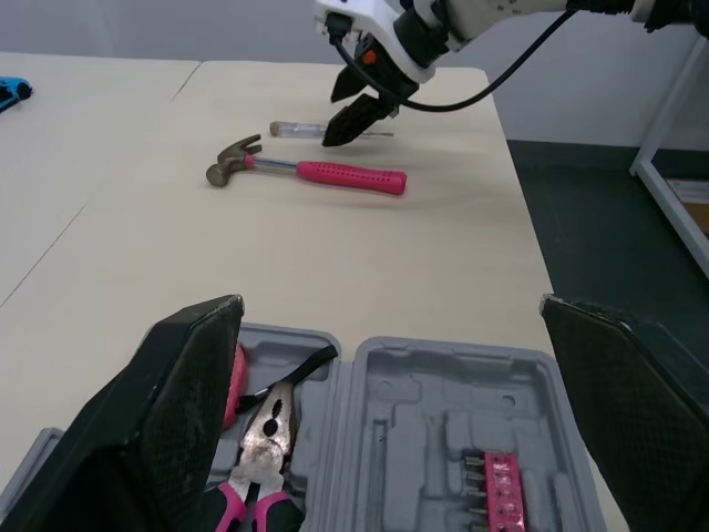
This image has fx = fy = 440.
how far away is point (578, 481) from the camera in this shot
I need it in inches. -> about 8.2 in
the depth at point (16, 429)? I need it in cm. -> about 23.5 cm
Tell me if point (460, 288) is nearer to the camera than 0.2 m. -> nope
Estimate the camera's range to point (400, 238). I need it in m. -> about 0.351 m
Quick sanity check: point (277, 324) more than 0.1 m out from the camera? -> yep
